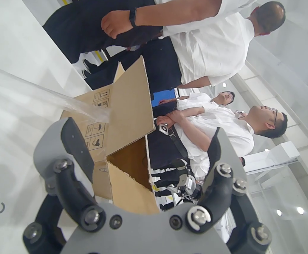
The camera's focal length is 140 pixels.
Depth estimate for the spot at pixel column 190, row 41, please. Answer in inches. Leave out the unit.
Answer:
31.0
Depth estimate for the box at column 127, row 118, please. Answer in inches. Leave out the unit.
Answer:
10.6
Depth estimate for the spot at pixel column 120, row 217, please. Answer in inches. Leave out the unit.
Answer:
2.4
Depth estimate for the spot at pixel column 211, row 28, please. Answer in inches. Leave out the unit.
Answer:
29.9
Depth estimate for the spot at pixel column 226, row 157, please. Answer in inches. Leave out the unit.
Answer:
3.7
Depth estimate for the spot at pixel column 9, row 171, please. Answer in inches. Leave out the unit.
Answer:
9.1
